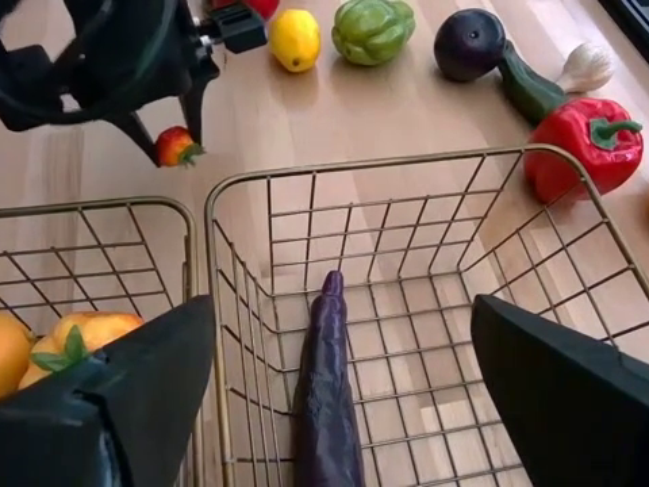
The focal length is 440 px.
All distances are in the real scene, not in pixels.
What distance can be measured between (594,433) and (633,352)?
33.7 centimetres

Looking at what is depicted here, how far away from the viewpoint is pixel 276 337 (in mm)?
320

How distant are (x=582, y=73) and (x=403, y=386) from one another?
379 millimetres

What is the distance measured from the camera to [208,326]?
9.4cm

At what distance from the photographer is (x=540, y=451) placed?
0.087 meters

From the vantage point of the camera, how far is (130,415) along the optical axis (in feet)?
0.206

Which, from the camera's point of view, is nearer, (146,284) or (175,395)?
(175,395)

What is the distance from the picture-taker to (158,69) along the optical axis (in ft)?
0.768

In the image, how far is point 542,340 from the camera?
0.271 feet

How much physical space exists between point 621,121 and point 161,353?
39.3 cm

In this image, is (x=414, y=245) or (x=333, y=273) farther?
(x=414, y=245)

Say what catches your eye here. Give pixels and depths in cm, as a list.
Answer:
- tomato [176, 146]: 33.8 cm

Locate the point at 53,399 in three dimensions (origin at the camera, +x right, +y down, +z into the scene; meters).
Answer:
(-0.036, 0.021, 0.056)

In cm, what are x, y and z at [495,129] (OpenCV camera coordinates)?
(17.1, -11.5, 44.2)

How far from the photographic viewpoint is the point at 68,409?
2.11 inches

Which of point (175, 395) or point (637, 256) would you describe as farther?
point (637, 256)

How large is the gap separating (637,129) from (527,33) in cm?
24.6

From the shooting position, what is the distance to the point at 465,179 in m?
0.407
